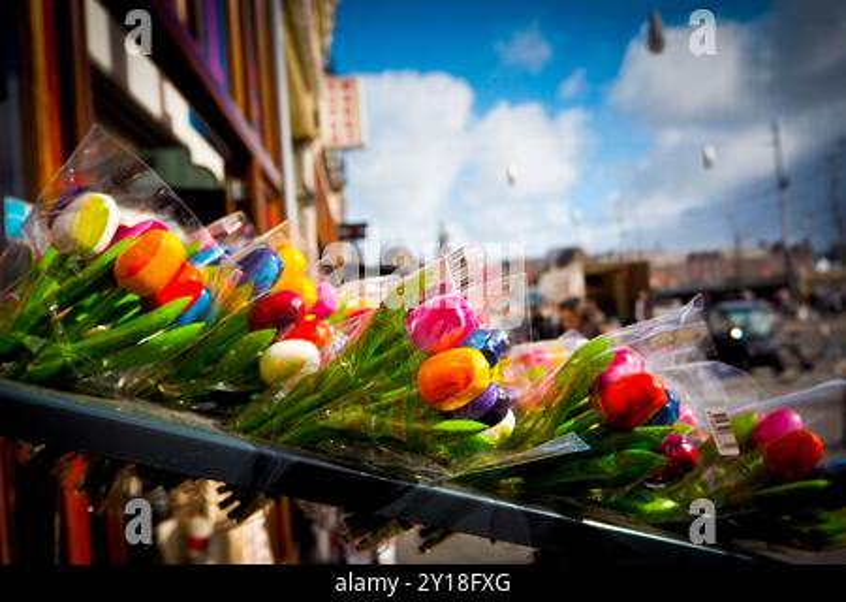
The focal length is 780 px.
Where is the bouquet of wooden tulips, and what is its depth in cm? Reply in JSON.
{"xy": [399, 382], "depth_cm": 66.5}
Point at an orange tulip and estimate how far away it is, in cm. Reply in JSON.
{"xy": [454, 379], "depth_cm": 62.8}
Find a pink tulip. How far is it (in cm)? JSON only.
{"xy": [440, 322], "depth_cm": 64.4}
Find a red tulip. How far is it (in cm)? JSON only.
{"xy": [632, 399], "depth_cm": 65.3}
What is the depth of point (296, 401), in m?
0.68
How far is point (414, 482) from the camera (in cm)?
64.6
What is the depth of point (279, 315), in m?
0.71
